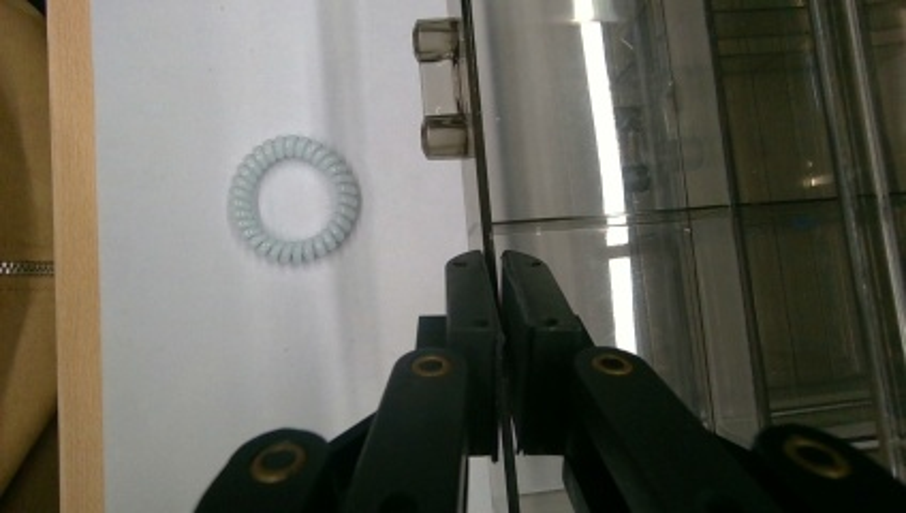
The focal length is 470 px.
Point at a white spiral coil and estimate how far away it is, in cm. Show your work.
Location: (291, 146)
Edges: (248, 154), (339, 245)
Apparent span = √((339 - 248)² + (245 - 154)²) = 129 px
Physical span ≈ 5.4 cm
Depth = focal length · physical span / apparent span = 470 · 5.4 / 129 = 19.7 cm
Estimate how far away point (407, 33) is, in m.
0.206
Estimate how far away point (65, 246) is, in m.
0.205
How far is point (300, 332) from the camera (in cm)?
19.4
